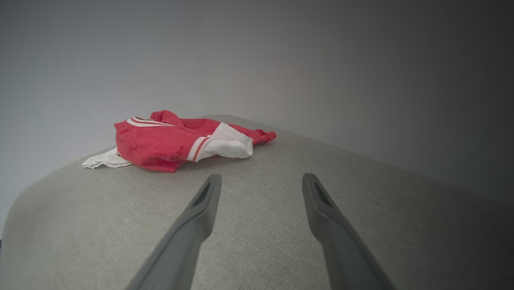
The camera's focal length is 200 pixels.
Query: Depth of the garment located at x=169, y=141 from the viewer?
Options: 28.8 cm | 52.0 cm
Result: 28.8 cm
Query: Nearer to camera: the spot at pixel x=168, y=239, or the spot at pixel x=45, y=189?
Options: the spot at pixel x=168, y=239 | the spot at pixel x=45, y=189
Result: the spot at pixel x=168, y=239
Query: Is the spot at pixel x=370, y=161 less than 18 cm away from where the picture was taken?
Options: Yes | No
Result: No
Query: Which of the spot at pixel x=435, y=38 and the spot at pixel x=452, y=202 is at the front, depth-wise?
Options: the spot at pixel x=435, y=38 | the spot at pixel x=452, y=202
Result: the spot at pixel x=452, y=202
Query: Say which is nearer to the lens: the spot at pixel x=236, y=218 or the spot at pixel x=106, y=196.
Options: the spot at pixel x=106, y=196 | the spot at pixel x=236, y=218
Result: the spot at pixel x=236, y=218
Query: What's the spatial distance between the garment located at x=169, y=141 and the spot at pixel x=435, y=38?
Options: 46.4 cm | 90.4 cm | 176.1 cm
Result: 46.4 cm
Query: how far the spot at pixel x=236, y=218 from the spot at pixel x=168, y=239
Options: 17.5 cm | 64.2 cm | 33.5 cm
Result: 17.5 cm
